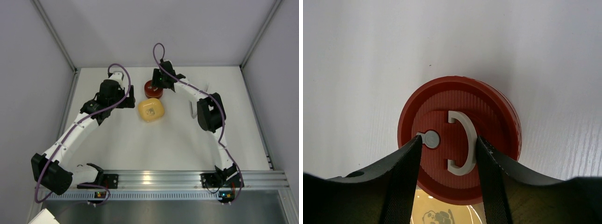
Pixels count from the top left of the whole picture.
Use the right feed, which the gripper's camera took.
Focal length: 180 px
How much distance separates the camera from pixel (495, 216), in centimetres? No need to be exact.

8 cm.

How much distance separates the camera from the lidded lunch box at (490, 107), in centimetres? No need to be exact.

15 cm.

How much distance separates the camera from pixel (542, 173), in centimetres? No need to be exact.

19 cm.

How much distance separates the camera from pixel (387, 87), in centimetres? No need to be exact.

26 cm.

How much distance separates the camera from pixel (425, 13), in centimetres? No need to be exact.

23 cm.

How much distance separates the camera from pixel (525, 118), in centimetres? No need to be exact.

19 cm.

